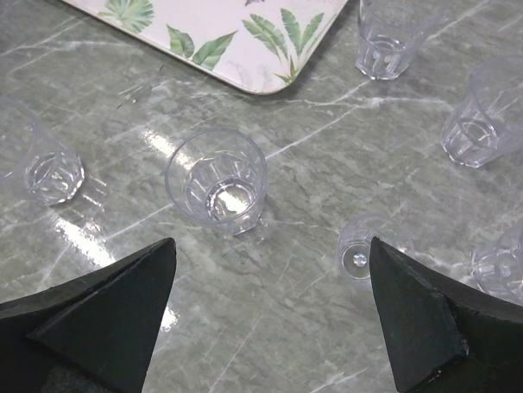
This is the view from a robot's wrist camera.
Operator: How far forward is the leaf-printed white tray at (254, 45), measured from the fingertips along where the gripper points? Use a full sentence.
Robot: Only counting the approach direction, the leaf-printed white tray is forward of the fingertip plane by 0.332 metres.
Operator: gripper has to go left to reach the leaf-printed white tray?
Robot: yes
